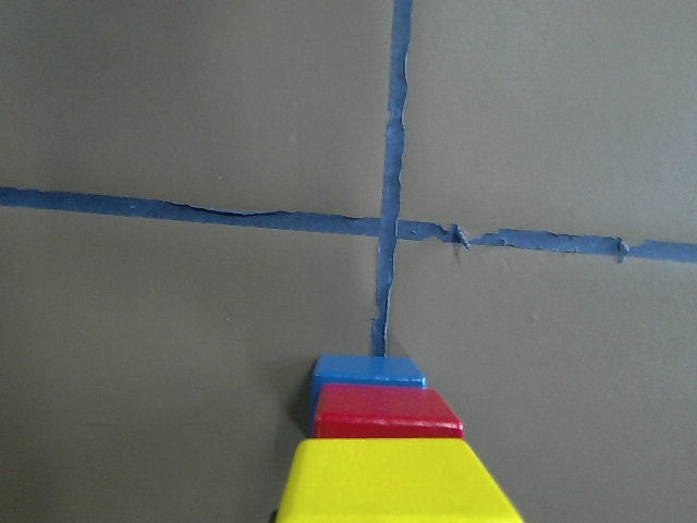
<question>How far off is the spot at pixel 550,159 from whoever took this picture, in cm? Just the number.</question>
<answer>27.0</answer>
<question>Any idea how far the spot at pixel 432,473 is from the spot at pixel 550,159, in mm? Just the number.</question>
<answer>196</answer>
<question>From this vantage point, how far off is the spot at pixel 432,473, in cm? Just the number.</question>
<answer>13.4</answer>
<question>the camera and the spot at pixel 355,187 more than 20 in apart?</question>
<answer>no</answer>
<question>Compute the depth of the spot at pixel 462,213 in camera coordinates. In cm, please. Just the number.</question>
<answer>26.8</answer>
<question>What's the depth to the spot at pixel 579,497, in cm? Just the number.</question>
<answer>26.8</answer>
